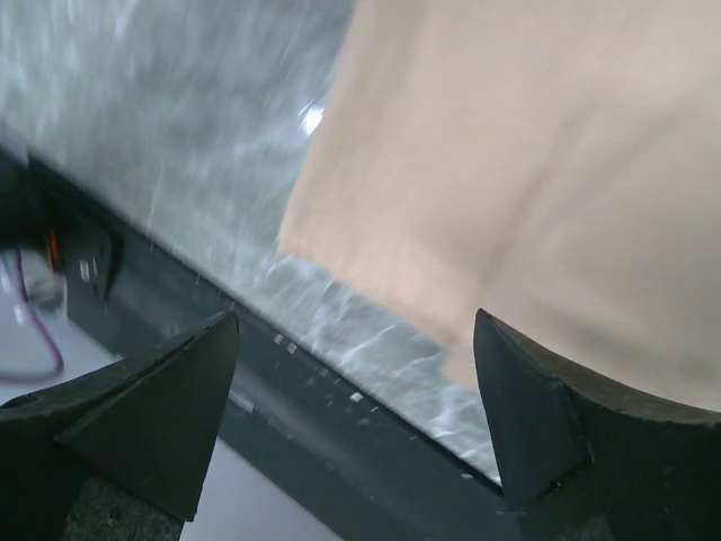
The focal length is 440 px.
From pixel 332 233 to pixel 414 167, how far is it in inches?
2.41

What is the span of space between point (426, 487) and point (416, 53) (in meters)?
0.242

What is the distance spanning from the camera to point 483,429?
24.4cm

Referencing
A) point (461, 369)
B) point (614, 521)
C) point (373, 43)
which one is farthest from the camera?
point (461, 369)

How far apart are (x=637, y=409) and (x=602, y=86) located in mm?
151

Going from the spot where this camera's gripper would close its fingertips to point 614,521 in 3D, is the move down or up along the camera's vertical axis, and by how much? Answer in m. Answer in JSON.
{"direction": "down", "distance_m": 0.020}

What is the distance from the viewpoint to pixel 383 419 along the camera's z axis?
0.271 meters

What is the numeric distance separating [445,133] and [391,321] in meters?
0.105

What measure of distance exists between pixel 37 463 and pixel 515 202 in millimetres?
190

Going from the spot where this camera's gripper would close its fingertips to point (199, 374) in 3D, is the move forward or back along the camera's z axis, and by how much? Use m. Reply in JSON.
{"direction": "back", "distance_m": 0.034}

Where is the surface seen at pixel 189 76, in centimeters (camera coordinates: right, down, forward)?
(-10.8, -11.6, 26.5)

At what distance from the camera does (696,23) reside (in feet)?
0.519

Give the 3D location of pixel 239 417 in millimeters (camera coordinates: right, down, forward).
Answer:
(-95, 109, 323)

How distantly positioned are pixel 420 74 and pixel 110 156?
0.778 ft

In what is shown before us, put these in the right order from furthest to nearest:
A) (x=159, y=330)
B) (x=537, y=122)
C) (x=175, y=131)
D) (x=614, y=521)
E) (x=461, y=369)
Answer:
(x=159, y=330)
(x=175, y=131)
(x=461, y=369)
(x=537, y=122)
(x=614, y=521)

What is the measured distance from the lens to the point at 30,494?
61mm

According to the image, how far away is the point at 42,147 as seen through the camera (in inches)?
13.72

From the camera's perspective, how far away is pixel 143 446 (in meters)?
0.088

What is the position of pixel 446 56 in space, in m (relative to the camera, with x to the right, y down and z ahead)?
(0.035, -0.095, 0.198)

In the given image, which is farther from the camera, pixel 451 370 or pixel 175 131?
pixel 175 131

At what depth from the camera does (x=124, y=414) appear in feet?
0.267

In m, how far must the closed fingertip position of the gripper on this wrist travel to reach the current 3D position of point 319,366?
0.143

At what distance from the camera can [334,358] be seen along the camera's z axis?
0.908 ft

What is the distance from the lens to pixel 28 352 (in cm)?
44.1

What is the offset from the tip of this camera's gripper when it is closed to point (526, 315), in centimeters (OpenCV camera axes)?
(8.2, 0.4, 6.6)

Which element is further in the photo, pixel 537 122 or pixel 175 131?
pixel 175 131

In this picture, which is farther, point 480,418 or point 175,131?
point 175,131
